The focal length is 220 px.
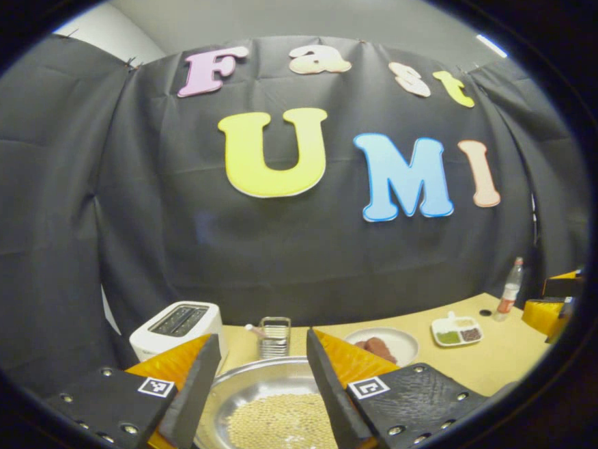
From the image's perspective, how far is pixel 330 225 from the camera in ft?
2.069

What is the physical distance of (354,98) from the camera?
0.650m

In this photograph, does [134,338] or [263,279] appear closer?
[134,338]

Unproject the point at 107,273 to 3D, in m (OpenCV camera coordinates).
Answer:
(-0.692, 0.208, 0.554)

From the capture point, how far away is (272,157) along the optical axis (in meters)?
0.631

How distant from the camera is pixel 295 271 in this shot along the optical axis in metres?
0.626

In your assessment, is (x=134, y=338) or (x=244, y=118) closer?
(x=134, y=338)

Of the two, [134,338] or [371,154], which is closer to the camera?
[134,338]

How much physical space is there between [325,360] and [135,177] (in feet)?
2.654

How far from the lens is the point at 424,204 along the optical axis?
65.0cm

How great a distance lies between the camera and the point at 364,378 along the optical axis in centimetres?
7.5

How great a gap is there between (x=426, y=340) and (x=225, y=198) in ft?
2.432

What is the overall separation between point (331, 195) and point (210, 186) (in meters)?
0.362

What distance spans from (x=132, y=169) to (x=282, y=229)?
588 mm

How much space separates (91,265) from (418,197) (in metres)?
1.178

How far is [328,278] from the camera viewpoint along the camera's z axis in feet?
2.080

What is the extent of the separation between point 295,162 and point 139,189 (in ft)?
1.753

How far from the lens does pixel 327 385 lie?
7.6 centimetres

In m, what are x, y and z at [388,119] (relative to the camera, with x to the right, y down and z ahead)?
(0.333, -0.414, 0.649)

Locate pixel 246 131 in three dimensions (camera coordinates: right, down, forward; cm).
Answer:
(-15.9, -33.9, 62.7)

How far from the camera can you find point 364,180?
63.7cm
